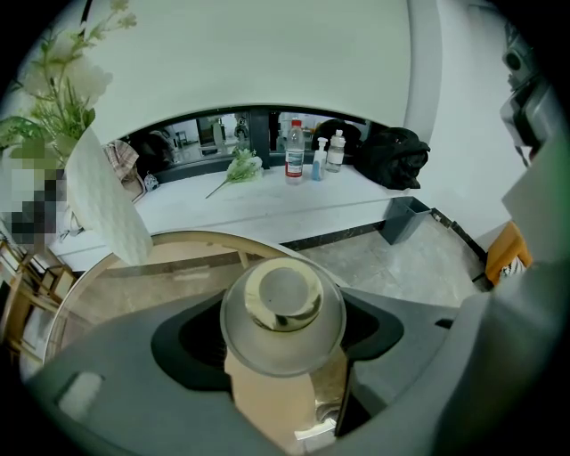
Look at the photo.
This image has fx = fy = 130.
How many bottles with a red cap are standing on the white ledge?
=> One
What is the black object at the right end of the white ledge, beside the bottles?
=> A black bag
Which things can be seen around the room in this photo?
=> There are bottles, a black bag, a bin, a white vase with flowers, a glass-topped round table and a white ledge.
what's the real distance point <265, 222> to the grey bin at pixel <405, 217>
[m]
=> About 0.823 m
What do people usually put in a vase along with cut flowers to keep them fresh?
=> Water
